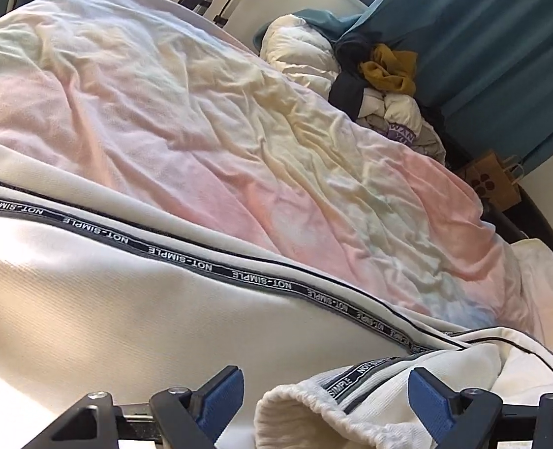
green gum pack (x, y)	No green gum pack visible.
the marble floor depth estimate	Not in the image.
the bed at (235, 140) observed depth	42cm.
pixel of the brown paper bag	(496, 179)
